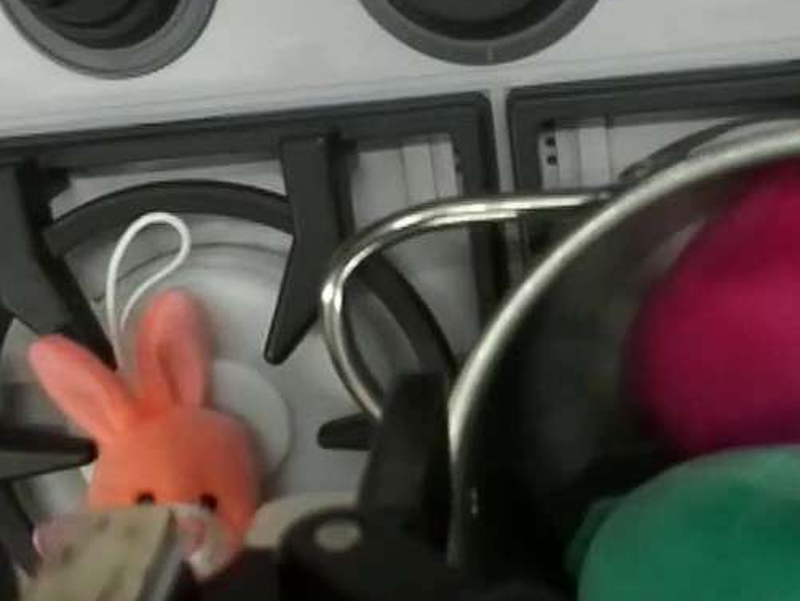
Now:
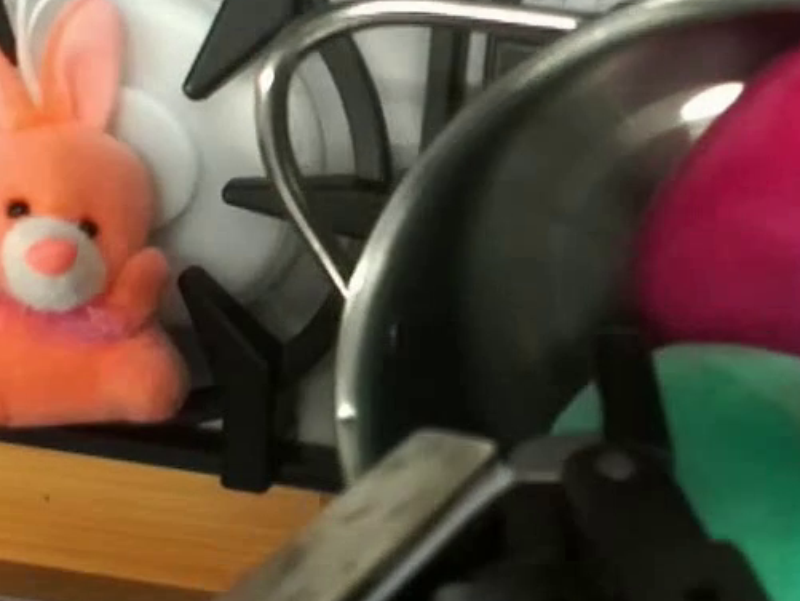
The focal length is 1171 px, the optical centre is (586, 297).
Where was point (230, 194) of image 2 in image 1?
[324, 438]
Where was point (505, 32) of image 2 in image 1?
[535, 227]
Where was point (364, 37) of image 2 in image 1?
[412, 268]
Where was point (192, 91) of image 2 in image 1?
[273, 357]
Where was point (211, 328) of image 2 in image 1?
hidden
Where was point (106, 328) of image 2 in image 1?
hidden
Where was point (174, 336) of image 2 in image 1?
hidden
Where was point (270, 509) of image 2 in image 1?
out of view
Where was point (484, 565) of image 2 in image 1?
on the gripper
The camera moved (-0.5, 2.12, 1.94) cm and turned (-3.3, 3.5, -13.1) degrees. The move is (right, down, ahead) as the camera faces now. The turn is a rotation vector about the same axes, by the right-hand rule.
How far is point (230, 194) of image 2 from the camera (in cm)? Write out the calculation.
Match in image 1: (324, 438)
Lens distortion: small
With the camera's turn undone = (324, 438) rotated by (3.3, -3.5, 13.1) degrees = (232, 300)
Shift in y = 300 - 194 = 106 px
Pixels from centre = 300 - 297 = 3 px
Depth = (focal length × move down - pixels from centre × move ahead) / shift = (1171 × 2.12 - 3 × 1.94) / 106 = (2482.52 - 5.82) / 106 = 2476.7 / 106 = 23.4 cm
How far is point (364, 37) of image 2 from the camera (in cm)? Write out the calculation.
Match in image 1: (412, 268)
Lens distortion: small
With the camera's turn undone = (412, 268) rotated by (3.3, -3.5, 13.1) degrees = (357, 153)
Shift in y = 153 - 37 = 116 px
Pixels from centre = 153 - 297 = -144 px
Depth = (focal length × move down - pixels from centre × move ahead) / shift = (1171 × 2.12 - (-144) × 1.94) / 116 = (2482.52 - (-279.36)) / 116 = 2761.88 / 116 = 23.8 cm
